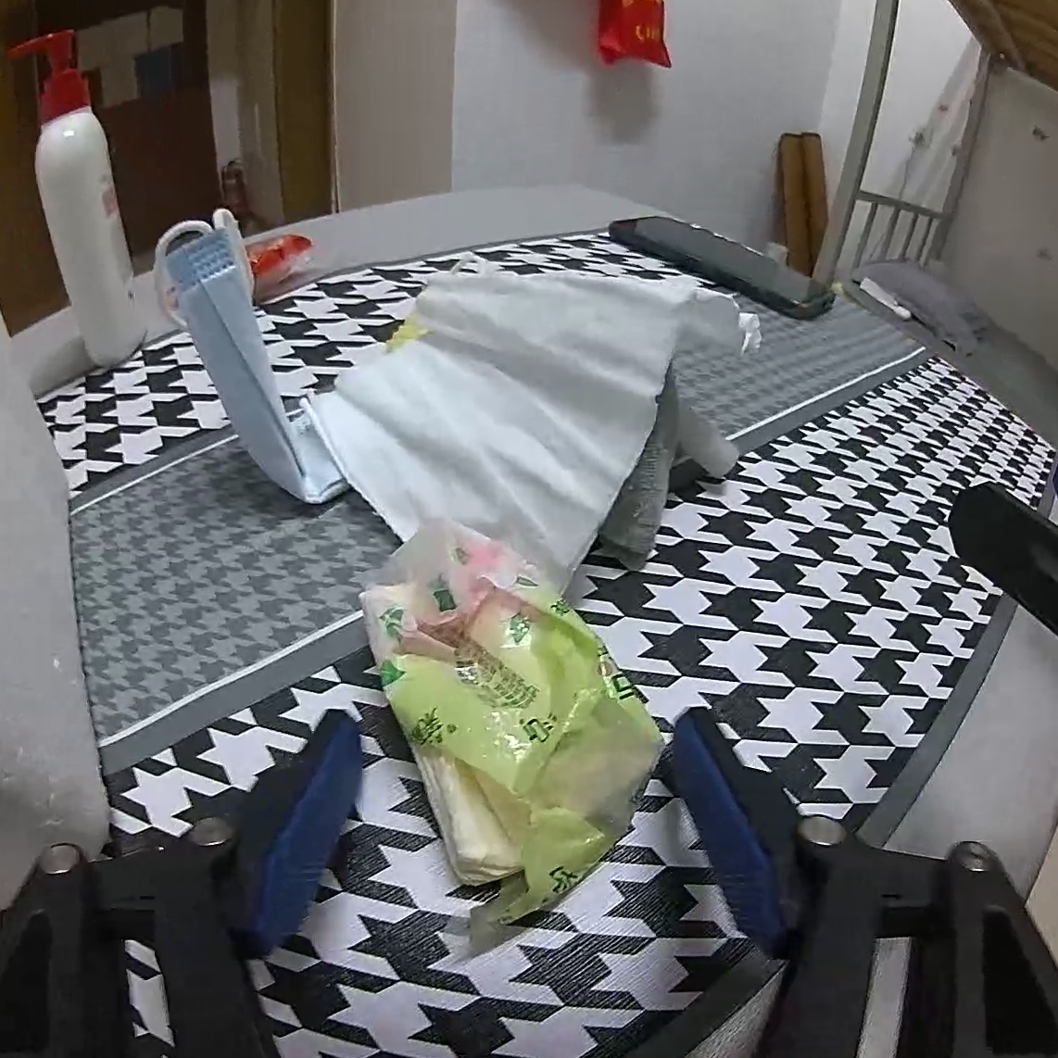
Input: Let me know the depth of the black phone.
Output: Approximately 0.344 metres.
Input: Which object has the greater depth, the white cloth located at [508, 421] or the green-yellow bag?
Output: Looks like the white cloth.
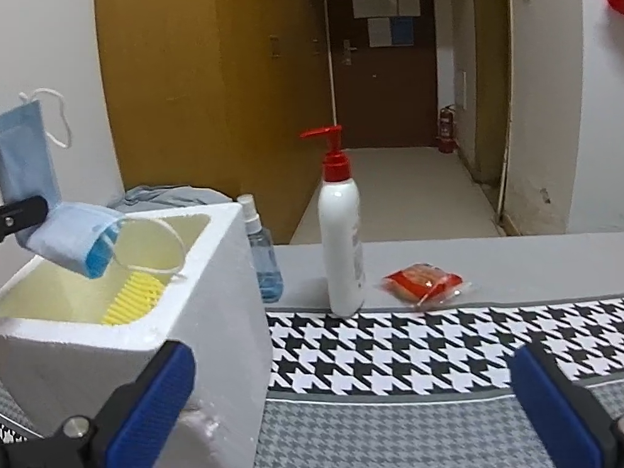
Input: Let me know the depth of the small red snack packet.
Output: Approximately 0.421 metres.
